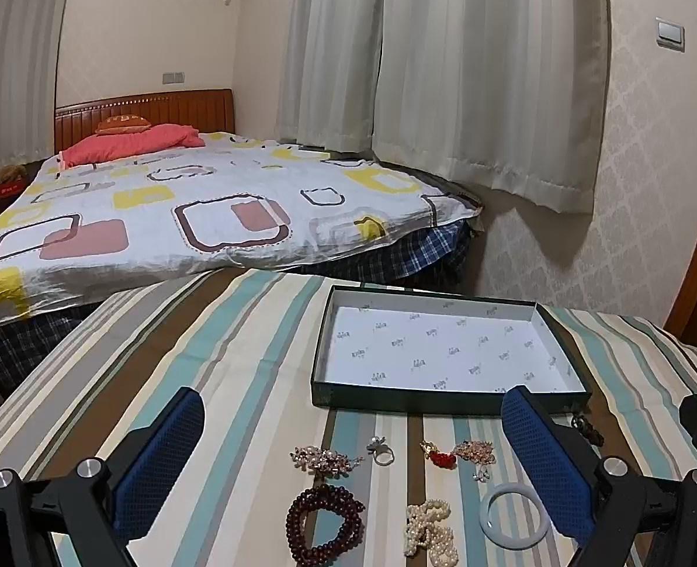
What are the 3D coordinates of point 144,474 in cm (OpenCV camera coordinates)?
(-5.1, 4.7, 6.9)

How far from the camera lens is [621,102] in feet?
2.241

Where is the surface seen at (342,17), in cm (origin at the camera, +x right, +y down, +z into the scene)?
(-3.0, -113.2, 123.2)

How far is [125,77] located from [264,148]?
1.397 m

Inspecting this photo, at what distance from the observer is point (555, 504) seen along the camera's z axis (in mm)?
68

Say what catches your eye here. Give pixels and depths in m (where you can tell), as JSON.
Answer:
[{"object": "pearl strand", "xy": [430, 532]}, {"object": "white bangle", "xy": [515, 515]}, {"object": "bed", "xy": [190, 211], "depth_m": 0.774}, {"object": "shallow green box", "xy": [446, 398], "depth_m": 0.352}, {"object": "crystal brooch", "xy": [325, 459], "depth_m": 0.301}, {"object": "dark red bead bracelet", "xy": [325, 524]}]

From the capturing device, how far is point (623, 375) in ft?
1.378

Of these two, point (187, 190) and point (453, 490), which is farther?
point (187, 190)

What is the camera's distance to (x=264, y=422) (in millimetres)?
338

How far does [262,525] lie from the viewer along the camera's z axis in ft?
0.773

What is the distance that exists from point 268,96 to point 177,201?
1.669 m

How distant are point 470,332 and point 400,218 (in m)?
0.531

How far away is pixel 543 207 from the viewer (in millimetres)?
979

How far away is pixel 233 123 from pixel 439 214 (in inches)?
85.35

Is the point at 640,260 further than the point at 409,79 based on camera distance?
No

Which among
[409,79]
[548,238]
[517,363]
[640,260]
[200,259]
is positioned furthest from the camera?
[409,79]

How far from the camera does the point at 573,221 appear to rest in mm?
912

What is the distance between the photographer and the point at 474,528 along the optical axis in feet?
0.788
